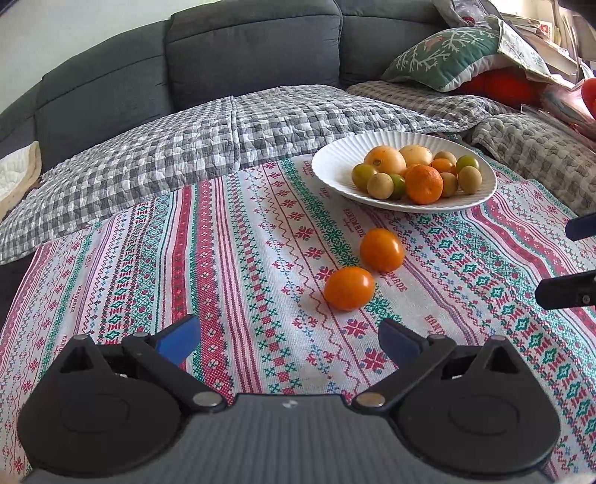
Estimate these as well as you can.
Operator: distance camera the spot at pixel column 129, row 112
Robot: around 71.6 centimeters
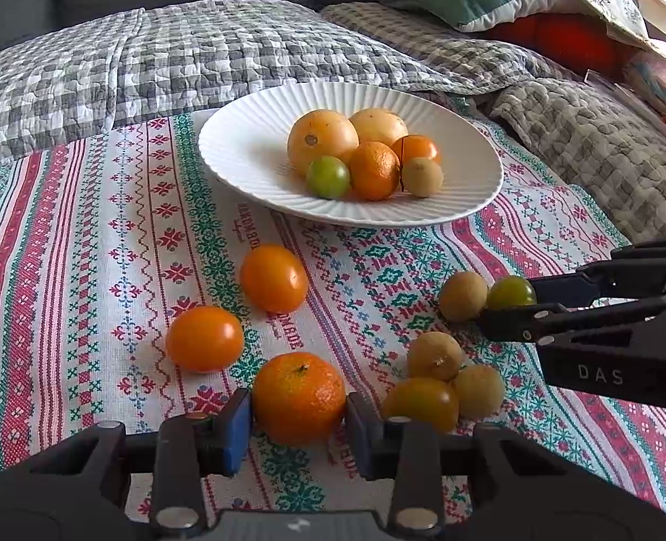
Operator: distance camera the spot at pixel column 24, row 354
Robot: around 16.4 centimeters
